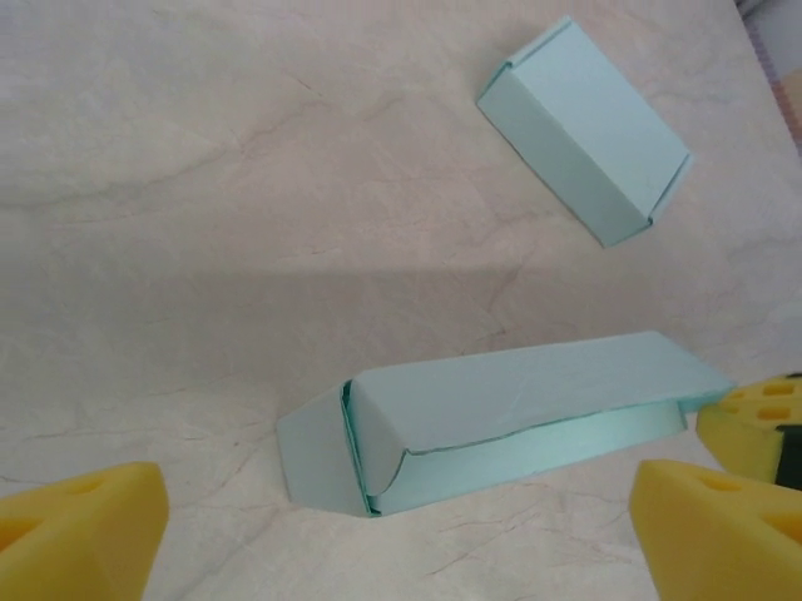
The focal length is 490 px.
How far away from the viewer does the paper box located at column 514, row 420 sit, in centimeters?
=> 14.6 centimeters
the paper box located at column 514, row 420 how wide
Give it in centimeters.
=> 4.3 centimeters
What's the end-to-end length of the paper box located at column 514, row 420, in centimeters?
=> 18.7 centimeters
